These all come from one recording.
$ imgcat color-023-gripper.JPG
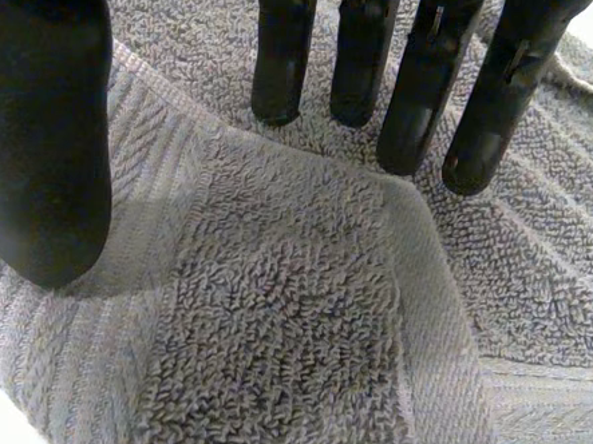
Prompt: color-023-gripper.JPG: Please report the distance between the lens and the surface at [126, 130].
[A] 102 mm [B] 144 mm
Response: B

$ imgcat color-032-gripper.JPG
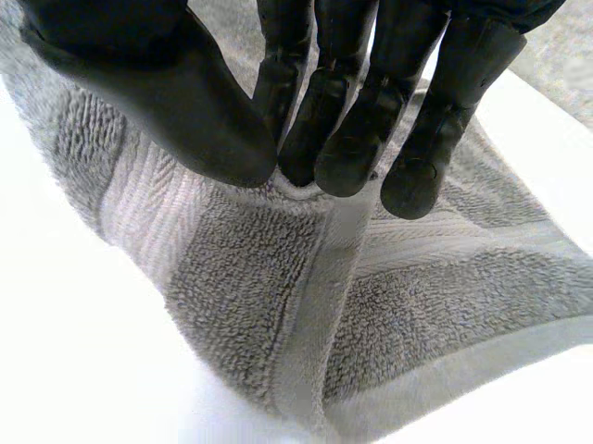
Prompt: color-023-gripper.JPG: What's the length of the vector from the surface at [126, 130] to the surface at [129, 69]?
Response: 24 mm

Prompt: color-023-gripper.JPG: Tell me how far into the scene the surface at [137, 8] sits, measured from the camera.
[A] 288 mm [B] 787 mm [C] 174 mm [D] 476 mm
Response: C

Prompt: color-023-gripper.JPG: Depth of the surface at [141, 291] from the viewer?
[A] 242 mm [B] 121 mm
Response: B

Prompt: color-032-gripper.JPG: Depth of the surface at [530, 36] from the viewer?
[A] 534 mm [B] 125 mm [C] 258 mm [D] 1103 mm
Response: A

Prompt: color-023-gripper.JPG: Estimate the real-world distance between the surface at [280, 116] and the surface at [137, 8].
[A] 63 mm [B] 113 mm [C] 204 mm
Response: A

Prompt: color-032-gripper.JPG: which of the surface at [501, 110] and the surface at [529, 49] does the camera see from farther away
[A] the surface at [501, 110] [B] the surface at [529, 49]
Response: B

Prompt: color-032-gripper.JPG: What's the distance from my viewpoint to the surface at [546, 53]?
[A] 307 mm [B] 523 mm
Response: B

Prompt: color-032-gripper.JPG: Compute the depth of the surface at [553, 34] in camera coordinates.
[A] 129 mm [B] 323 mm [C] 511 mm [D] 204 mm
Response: C

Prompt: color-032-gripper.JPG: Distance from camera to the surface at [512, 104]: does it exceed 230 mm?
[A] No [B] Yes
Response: B

